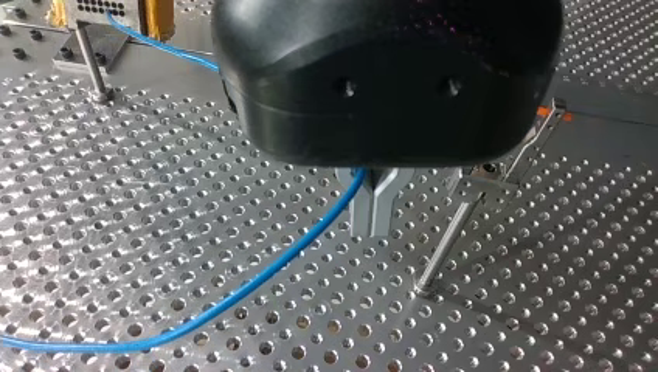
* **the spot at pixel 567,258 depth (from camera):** 14.2 in
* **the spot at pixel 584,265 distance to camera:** 14.1 in
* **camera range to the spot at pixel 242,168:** 14.9 in
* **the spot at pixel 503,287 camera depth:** 13.3 in
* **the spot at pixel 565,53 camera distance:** 21.1 in
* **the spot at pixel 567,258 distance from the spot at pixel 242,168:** 10.3 in
